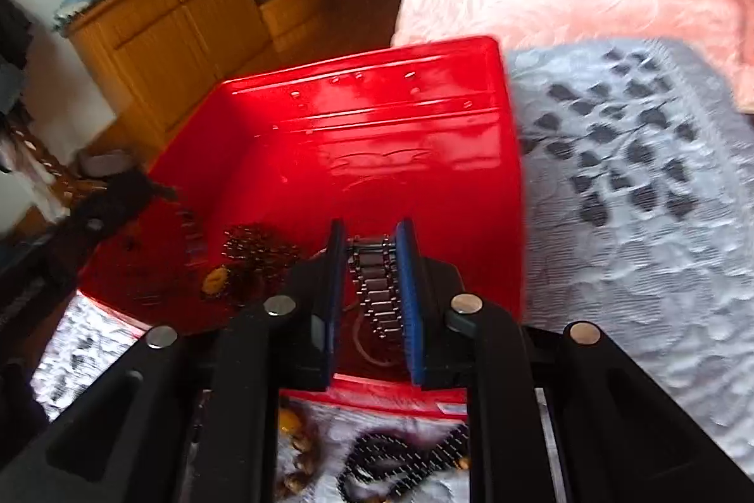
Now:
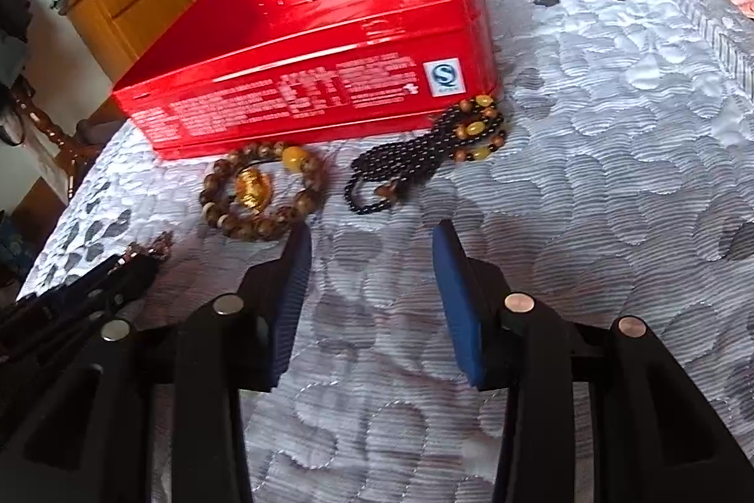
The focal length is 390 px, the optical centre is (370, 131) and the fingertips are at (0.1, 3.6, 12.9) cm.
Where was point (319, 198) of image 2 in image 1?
[310, 478]
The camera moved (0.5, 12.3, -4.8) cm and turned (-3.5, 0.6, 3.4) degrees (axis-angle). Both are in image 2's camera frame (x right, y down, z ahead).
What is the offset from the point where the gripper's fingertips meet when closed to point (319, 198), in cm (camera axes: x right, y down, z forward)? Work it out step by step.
In image 1: (310, 478)
Lens distortion: too large to triangulate
Depth ≈ 18.6 cm
Right of the camera = (x - centre x) * depth / focal length = (319 - 370) * 18.6 / 390 = -2.4 cm
Down from the camera = (y - centre y) * depth / focal length = (198 - 131) * 18.6 / 390 = 3.2 cm
Offset = (right, down, depth) - fingertips = (-2.4, 3.2, 18.6) - (0.1, 3.6, 12.9) = (-2.5, -0.4, 5.7) cm
Is that point where the fingertips would close? no
